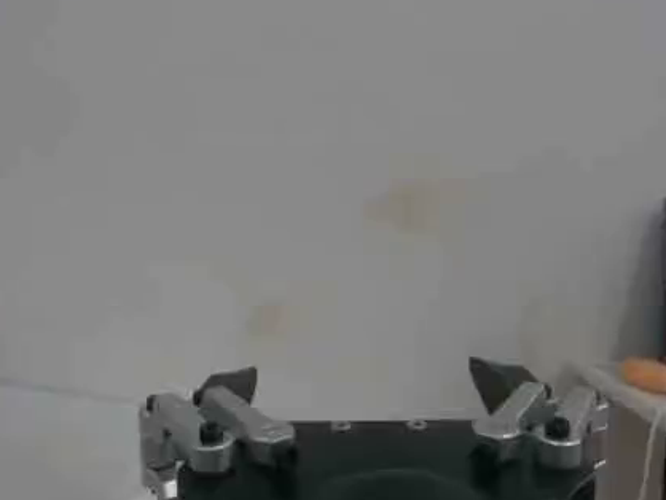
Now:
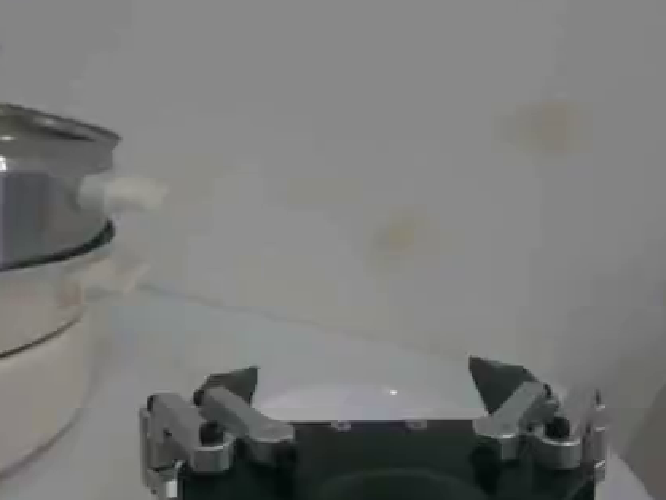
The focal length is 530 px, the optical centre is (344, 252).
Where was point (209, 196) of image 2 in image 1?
[73, 284]
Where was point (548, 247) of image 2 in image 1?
[414, 319]
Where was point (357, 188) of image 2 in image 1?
[226, 271]
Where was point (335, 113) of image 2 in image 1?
[201, 200]
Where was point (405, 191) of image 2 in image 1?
[274, 273]
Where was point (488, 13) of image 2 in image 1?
[342, 106]
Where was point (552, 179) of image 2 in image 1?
[411, 256]
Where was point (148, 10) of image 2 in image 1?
[5, 100]
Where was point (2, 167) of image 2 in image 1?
out of view
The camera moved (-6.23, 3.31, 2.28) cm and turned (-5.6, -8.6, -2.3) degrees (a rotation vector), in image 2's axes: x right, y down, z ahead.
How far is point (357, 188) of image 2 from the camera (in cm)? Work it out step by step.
In image 1: (226, 271)
Lens distortion: small
With the camera's turn undone = (226, 271) rotated by (5.6, 8.6, 2.3) degrees = (308, 216)
Shift in x = 308 - 357 = -49 px
Pixels from centre = 308 - 344 = -36 px
Depth = (focal length * move right - pixels from centre * move ahead) / shift = (530 * (-6.23) - (-36) * 2.28) / (-49) = (-3301.9 - (-82.08)) / (-49) = -3219.82 / (-49) = 65.7 cm
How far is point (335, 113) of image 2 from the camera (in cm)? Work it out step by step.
In image 1: (201, 200)
Lens distortion: small
With the camera's turn undone = (201, 200) rotated by (5.6, 8.6, 2.3) degrees = (285, 145)
Shift in x = 285 - 335 = -50 px
Pixels from centre = 285 - 344 = -59 px
Depth = (focal length * move right - pixels from centre * move ahead) / shift = (530 * (-6.23) - (-59) * 2.28) / (-50) = (-3301.9 - (-134.52)) / (-50) = -3167.38 / (-50) = 63.3 cm
